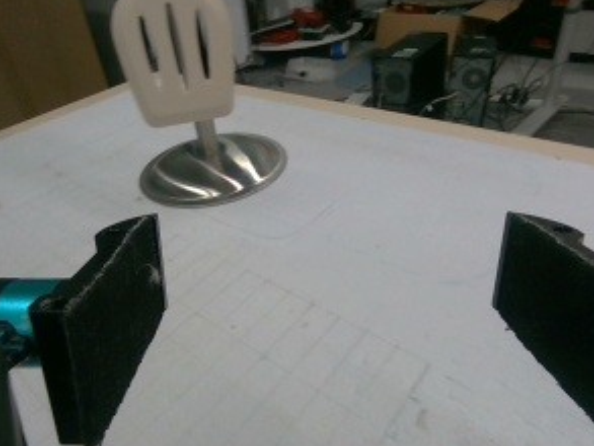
**Which is further off, the spot at (9, 45) or the spot at (337, 390)?
A) the spot at (9, 45) B) the spot at (337, 390)**
A) the spot at (9, 45)

**Which is further off, the spot at (483, 175) or the spot at (288, 108)?
A) the spot at (483, 175) B) the spot at (288, 108)**
B) the spot at (288, 108)

**Which is further off, the spot at (187, 262) or the spot at (238, 57)?
A) the spot at (238, 57) B) the spot at (187, 262)**
A) the spot at (238, 57)

**Give me the range from the camera to the spot at (347, 37).
A) 543.6 centimeters B) 151.1 centimeters C) 286.6 centimeters**
C) 286.6 centimeters

**what is distance between the spot at (187, 262) and the spot at (238, 57)
A) 264.3 centimeters B) 25.4 centimeters C) 121.0 centimeters D) 55.4 centimeters**
A) 264.3 centimeters

